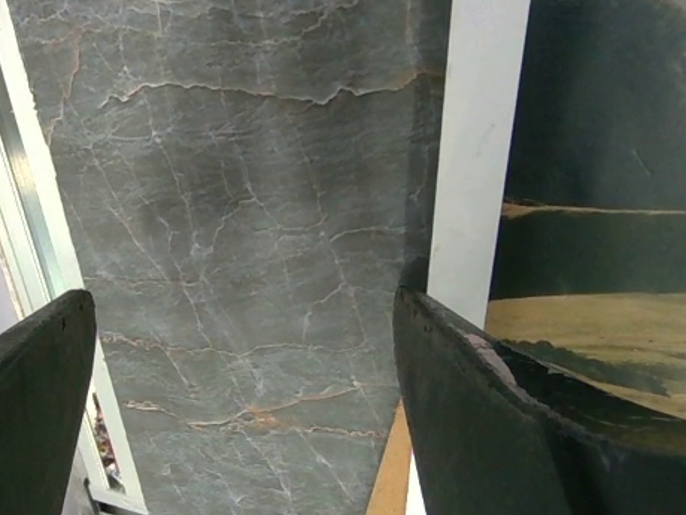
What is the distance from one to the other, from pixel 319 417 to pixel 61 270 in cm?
9.2

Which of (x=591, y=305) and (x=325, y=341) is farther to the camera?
(x=325, y=341)

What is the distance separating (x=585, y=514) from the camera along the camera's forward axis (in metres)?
0.071

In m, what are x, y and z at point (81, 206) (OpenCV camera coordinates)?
(-0.072, -0.014, 0.168)

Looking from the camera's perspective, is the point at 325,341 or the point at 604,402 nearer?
the point at 604,402

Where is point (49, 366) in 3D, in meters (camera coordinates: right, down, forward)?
(-0.052, 0.019, 0.109)

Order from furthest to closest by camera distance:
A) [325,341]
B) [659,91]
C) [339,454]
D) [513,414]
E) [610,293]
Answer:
[339,454] → [325,341] → [610,293] → [659,91] → [513,414]

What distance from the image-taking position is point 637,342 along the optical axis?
0.141 metres

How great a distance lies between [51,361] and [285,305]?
0.068 meters

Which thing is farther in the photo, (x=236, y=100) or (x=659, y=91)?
(x=236, y=100)

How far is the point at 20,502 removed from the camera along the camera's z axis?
0.095 meters

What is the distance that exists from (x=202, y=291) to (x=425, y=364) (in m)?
0.070

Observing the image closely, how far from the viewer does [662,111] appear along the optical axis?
0.388 ft

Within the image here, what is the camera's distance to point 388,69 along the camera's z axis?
0.128 metres

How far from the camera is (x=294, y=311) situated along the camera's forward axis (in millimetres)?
166

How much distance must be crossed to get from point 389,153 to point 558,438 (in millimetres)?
75

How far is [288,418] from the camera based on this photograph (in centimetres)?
18.7

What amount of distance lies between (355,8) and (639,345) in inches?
3.50

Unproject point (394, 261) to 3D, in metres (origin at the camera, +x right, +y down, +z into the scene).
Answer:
(0.011, 0.001, 0.150)

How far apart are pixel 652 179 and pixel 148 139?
4.21 inches

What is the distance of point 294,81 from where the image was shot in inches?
5.27

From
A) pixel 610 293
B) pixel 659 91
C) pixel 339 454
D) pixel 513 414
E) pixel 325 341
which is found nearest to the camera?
pixel 513 414

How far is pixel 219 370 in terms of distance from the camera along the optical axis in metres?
0.185
